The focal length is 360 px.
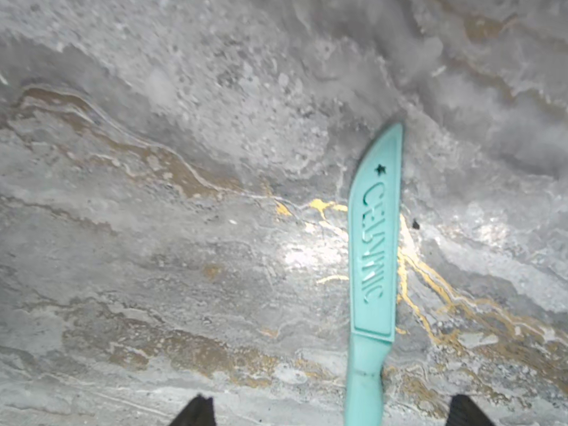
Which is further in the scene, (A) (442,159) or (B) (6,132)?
(B) (6,132)

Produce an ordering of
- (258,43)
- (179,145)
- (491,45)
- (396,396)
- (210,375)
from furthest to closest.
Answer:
(210,375), (396,396), (179,145), (258,43), (491,45)

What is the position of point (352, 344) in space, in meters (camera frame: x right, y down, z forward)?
(0.031, 0.055, 0.157)

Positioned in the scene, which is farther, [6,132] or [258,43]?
[6,132]

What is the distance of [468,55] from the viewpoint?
0.345ft

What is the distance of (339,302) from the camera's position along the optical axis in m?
0.157

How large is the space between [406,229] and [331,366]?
0.080m

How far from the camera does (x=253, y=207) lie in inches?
5.86

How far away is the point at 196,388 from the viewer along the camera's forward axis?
0.675 feet

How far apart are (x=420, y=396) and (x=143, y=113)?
171 millimetres

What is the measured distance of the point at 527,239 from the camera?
12.2 centimetres

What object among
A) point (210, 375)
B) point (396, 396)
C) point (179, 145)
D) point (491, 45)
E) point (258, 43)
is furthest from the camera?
point (210, 375)

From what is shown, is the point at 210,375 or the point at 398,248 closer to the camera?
the point at 398,248

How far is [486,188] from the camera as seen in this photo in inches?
4.70

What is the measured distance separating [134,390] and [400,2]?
22.8 centimetres

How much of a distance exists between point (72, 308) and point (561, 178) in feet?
0.757

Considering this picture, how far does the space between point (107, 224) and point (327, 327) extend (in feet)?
0.355

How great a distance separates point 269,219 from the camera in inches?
5.86

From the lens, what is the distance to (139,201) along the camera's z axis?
0.162 meters

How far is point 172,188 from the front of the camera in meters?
0.156

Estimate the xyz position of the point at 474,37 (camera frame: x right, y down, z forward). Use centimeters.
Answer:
(5.9, -5.0, 10.3)

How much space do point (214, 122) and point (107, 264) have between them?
0.299ft

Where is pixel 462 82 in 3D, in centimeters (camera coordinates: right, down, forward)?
(5.8, -3.9, 10.8)
